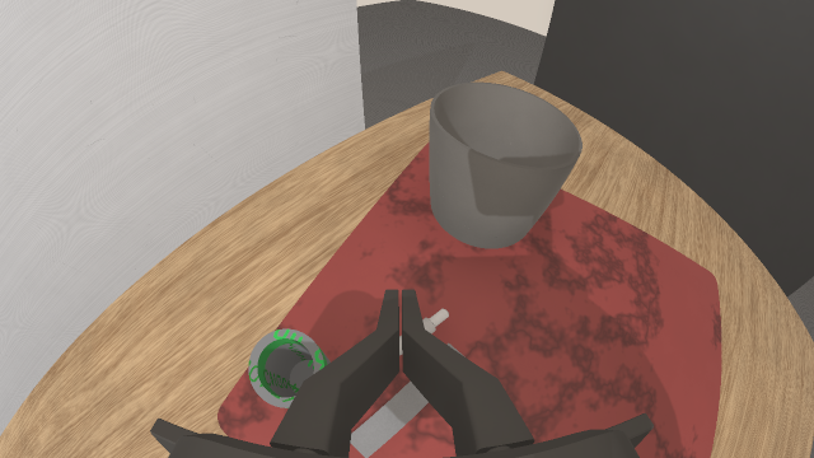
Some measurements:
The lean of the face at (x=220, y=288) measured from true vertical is 90°.
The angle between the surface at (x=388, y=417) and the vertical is 90°.
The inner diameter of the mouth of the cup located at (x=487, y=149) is 81 millimetres.
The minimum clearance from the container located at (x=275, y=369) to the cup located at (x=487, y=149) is 97 millimetres.
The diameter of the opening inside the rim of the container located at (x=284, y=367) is 24 millimetres.
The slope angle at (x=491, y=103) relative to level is 87°.
